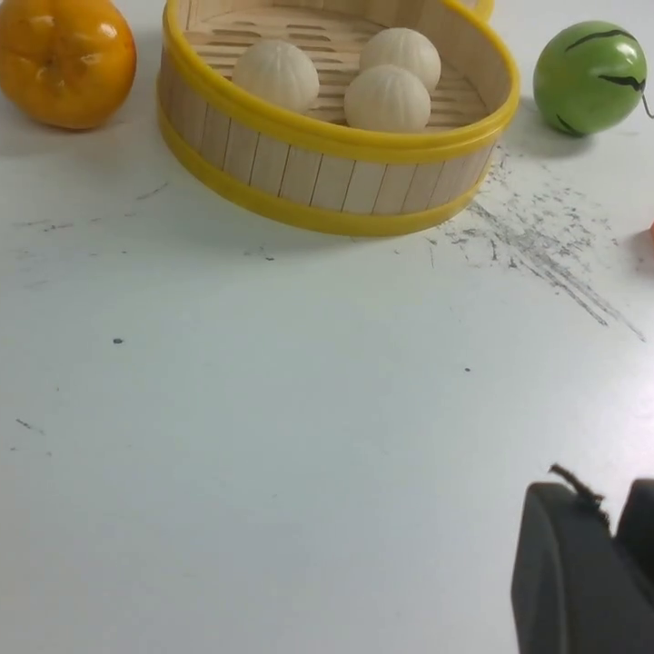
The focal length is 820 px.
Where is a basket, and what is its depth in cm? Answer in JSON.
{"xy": [331, 178], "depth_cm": 45.1}
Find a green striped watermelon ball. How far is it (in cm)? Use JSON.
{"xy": [589, 66], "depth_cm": 55.0}
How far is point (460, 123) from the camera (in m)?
0.532
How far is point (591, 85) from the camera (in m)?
0.553
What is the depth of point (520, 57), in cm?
67.4
